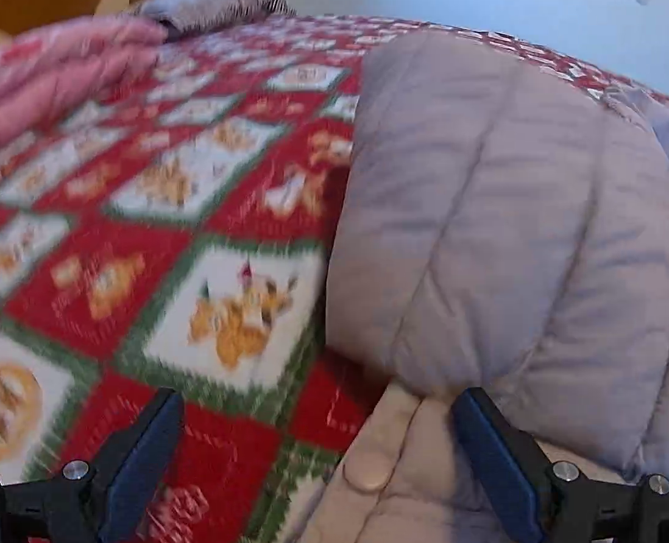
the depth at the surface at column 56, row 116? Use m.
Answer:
About 0.425 m.
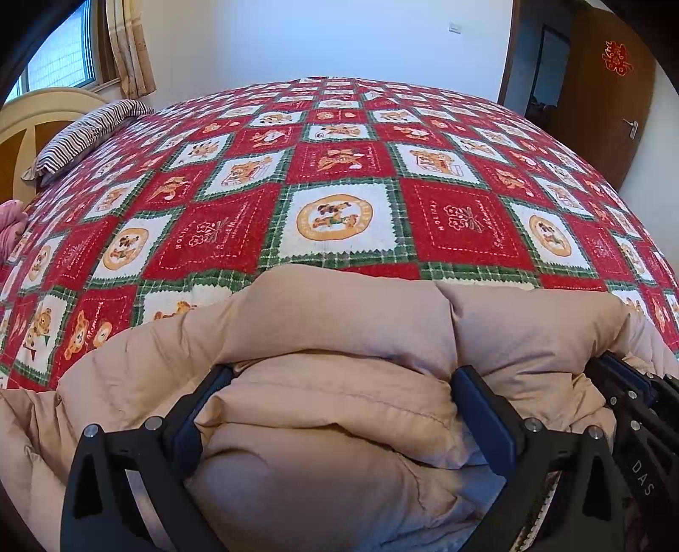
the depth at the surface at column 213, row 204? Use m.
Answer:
About 0.193 m.
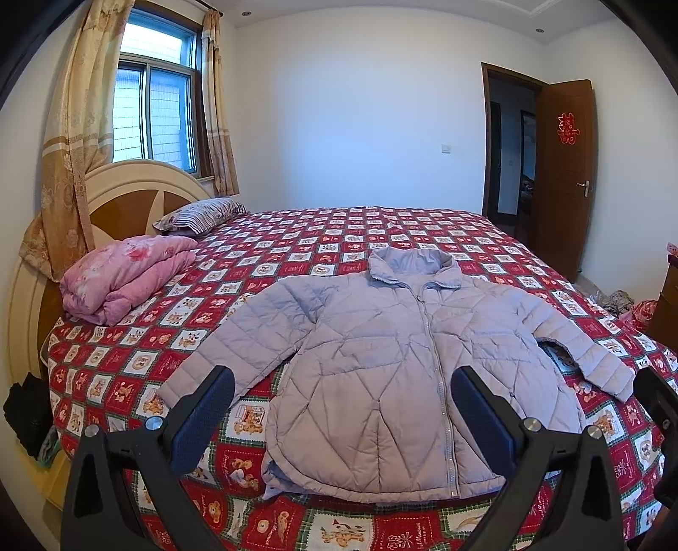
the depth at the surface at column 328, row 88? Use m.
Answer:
About 1.812 m.
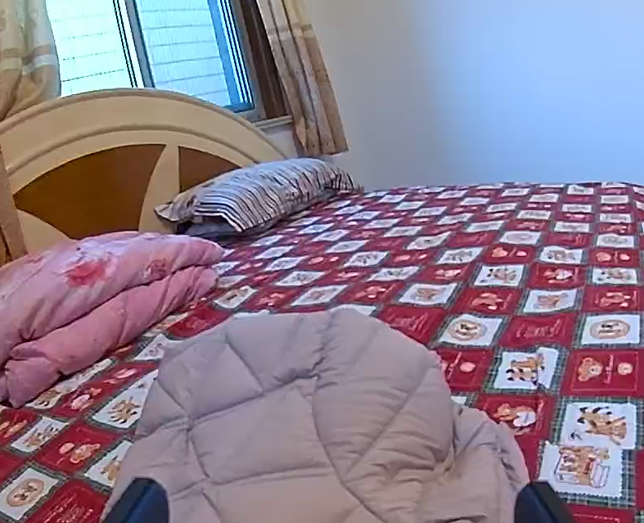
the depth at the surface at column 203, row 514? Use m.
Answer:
About 0.243 m.
